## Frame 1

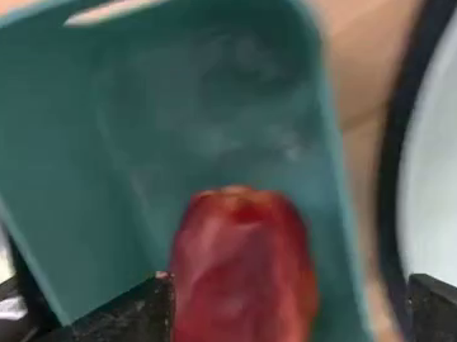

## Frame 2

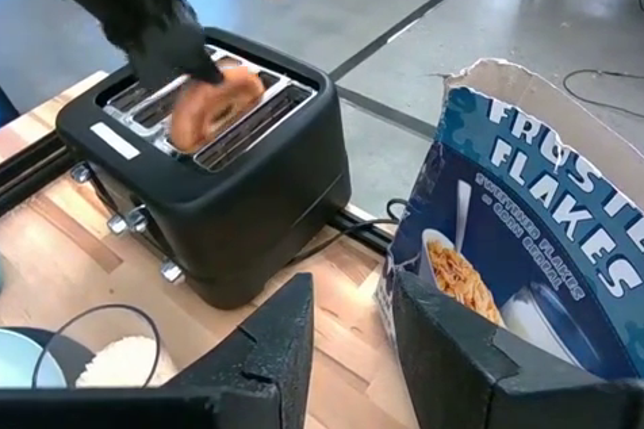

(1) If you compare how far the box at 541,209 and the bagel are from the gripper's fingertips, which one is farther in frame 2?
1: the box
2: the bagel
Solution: 2: the bagel
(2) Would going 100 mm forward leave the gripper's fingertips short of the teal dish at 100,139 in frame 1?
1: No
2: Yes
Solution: 1: No
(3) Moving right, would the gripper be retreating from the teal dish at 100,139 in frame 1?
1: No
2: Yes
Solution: 2: Yes
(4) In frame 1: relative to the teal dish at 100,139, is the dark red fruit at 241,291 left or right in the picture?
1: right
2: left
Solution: 1: right
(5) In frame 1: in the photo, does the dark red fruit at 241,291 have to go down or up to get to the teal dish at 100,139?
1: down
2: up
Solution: 2: up
